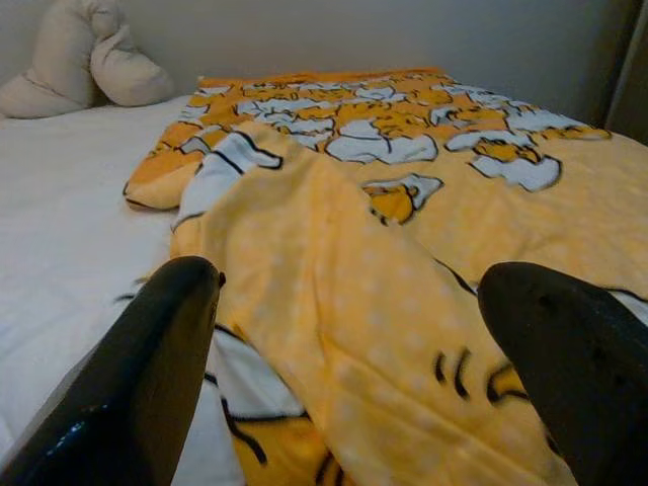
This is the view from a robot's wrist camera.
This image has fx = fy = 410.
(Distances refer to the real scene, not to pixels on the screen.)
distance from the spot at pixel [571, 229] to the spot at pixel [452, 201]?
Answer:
12 centimeters
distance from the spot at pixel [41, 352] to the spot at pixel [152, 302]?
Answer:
33 centimeters
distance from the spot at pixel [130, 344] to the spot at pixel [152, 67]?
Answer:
129 centimeters
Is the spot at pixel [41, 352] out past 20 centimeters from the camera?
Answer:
yep
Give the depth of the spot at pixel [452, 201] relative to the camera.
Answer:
47 centimeters
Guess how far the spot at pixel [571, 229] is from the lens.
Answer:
41 centimeters
